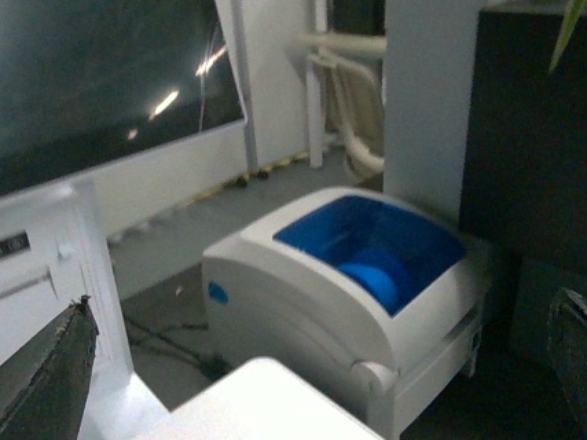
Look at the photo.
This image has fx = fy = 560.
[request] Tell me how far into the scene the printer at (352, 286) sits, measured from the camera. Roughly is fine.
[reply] 45cm.
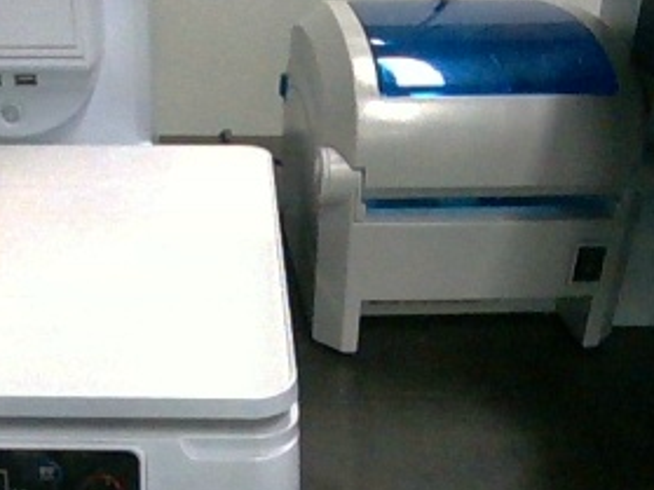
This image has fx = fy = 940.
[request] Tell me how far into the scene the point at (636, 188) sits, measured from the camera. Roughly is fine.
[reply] 53cm.
